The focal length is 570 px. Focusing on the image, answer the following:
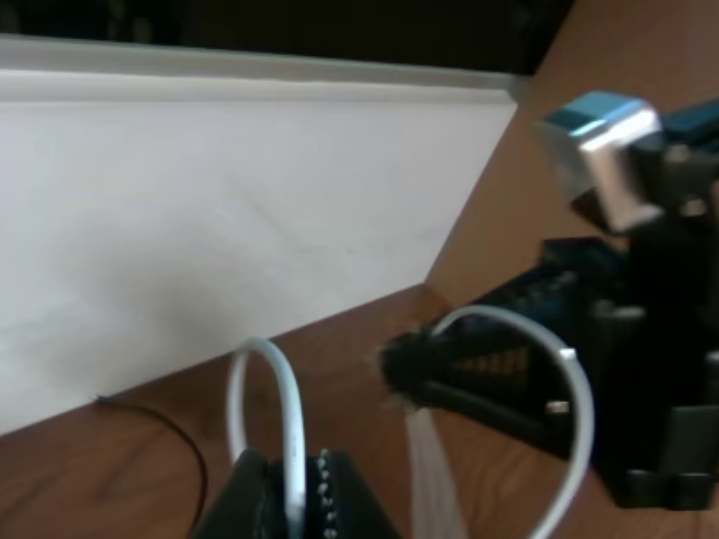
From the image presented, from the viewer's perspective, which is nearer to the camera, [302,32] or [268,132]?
[268,132]

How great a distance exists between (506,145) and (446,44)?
0.21 m

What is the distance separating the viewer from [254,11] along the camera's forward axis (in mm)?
554

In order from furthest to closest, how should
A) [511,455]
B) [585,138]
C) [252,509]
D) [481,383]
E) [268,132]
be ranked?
[511,455] > [268,132] > [481,383] > [585,138] > [252,509]

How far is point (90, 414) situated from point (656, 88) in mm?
806

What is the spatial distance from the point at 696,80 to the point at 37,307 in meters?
0.80

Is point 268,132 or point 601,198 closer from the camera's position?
point 601,198

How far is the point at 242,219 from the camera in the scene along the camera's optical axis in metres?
0.60

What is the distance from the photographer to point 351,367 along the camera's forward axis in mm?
822

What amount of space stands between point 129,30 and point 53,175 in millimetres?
146

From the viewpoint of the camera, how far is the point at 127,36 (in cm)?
46.4

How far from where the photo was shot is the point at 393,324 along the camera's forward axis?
3.117ft

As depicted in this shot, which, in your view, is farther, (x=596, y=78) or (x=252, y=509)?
(x=596, y=78)

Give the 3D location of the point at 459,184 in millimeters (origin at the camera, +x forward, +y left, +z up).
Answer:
(942, -156, 136)

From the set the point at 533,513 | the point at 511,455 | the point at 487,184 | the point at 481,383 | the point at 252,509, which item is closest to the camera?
the point at 252,509

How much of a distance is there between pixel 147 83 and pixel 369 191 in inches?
14.63

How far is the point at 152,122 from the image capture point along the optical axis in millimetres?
450

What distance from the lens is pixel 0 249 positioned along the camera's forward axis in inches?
16.24

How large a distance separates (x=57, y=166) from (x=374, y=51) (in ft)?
1.40

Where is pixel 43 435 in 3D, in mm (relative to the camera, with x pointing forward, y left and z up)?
(548, 323, -171)

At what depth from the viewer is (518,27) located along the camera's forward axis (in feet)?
2.90

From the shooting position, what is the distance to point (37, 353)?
50.3 centimetres

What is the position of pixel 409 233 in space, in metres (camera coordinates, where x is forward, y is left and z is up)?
(0.924, -0.076, 0.057)
